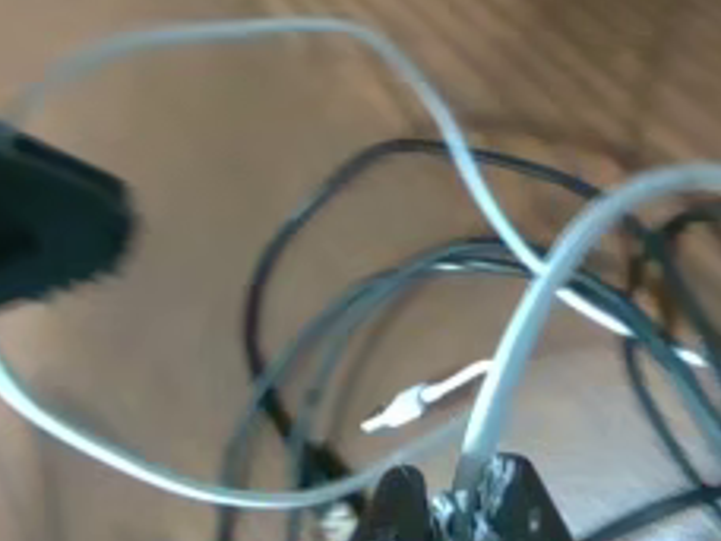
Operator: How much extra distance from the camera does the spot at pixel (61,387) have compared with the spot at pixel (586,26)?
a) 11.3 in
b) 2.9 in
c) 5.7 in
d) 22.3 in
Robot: c) 5.7 in
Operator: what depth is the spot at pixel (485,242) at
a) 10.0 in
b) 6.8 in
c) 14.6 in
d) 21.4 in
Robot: c) 14.6 in
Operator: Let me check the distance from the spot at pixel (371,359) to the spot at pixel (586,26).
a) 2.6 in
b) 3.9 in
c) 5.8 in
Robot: c) 5.8 in
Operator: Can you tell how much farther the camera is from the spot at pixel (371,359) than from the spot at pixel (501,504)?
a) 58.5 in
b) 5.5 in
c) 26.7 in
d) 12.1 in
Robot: d) 12.1 in
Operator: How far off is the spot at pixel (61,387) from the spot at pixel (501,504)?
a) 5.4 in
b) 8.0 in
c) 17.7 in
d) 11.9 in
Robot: c) 17.7 in
